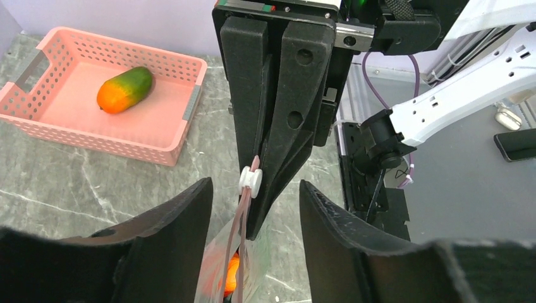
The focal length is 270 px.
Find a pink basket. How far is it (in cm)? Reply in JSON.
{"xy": [95, 136], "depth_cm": 42.8}
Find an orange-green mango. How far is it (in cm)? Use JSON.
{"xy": [124, 90], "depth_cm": 50.5}
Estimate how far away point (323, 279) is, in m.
0.086
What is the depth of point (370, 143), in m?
0.459
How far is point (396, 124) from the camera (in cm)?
42.6
